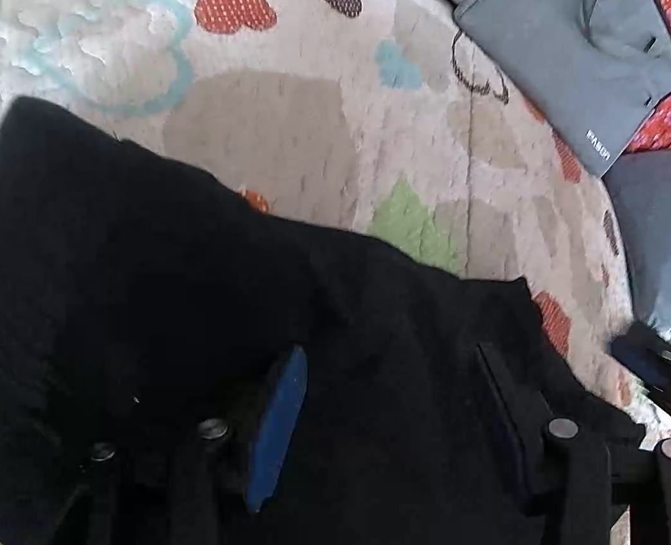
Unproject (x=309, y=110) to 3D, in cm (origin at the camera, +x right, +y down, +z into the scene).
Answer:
(-1.7, -9.6, 22.1)

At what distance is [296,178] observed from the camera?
199 mm

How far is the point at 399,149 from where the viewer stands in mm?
255

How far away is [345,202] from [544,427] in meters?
0.158

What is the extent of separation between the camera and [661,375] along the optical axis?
0.175 metres

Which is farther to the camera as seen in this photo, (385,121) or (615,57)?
(615,57)

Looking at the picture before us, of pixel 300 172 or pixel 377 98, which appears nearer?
pixel 300 172

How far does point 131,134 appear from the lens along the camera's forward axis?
15.0 cm

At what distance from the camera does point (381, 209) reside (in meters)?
0.226

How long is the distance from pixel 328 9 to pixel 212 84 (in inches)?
5.68

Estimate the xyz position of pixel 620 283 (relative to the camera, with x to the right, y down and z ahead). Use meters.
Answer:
(0.452, 0.024, 0.510)

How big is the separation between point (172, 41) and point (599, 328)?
503mm

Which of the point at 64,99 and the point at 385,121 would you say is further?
the point at 385,121

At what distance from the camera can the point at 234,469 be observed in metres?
0.076

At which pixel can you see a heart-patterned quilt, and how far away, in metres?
(276, 87), 0.210 metres

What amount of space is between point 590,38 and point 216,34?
482mm

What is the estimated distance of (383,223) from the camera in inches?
8.78

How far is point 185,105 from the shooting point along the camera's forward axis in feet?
0.562
